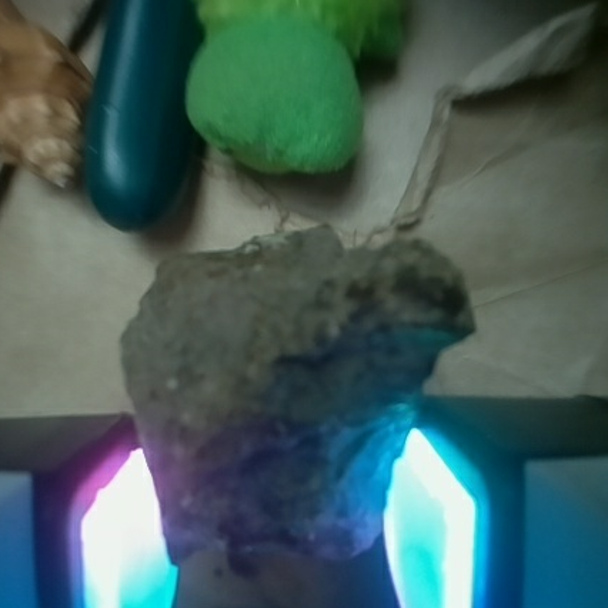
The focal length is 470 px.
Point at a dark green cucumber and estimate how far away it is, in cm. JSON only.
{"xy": [139, 77], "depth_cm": 10.2}
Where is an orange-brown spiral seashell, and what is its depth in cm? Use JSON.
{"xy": [17, 77], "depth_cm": 10.1}
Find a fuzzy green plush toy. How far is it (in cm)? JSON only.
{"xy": [280, 56], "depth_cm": 8.5}
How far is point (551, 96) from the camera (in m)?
0.095
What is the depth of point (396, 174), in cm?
11.0
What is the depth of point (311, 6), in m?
0.085
